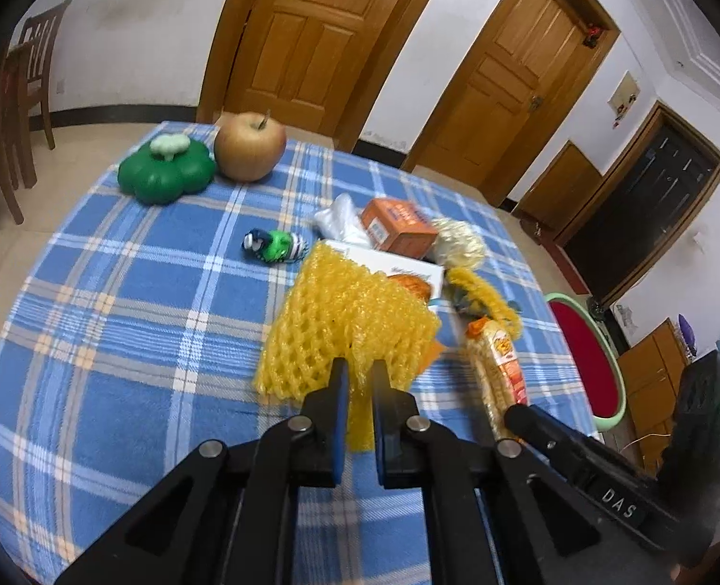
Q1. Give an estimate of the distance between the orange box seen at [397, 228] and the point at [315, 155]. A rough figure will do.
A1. 19 cm

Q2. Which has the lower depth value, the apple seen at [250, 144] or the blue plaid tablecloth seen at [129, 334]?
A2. The blue plaid tablecloth

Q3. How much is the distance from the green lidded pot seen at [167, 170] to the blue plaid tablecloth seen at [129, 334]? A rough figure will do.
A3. 14 cm

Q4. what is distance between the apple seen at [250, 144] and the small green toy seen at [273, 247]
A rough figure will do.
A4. 10 cm

